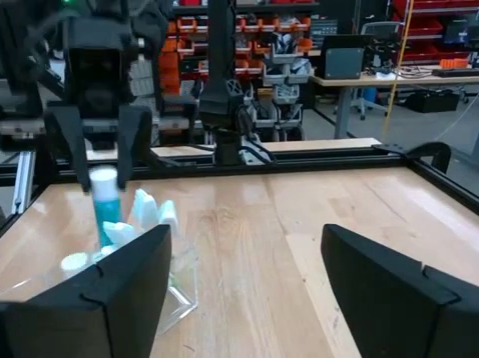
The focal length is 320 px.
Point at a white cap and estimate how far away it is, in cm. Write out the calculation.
Position in the image: (103, 174)
Opposite edges: (102, 166), (104, 200)
Span in the image = √((104 − 102)² + (200 − 166)²) = 34 px
Physical span ≈ 2.7 cm
Distance from the camera = focal length × physical span ÷ span in the image = 320 × 2.7 ÷ 34 = 25.4 cm
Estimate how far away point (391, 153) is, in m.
0.667
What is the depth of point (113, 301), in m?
0.061
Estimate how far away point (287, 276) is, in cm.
38.0
